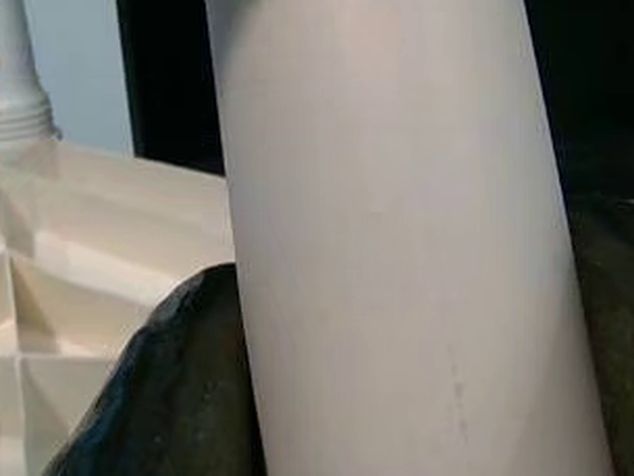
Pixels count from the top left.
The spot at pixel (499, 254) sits 74 mm from the camera.
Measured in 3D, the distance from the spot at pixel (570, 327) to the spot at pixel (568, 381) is 5 mm.
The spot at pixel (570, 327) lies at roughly 77 mm from the camera.
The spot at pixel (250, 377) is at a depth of 81 mm.
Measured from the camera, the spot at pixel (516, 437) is 72 mm away.
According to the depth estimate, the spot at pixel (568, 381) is 75 mm from the camera.
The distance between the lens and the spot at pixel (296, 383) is 75 mm.
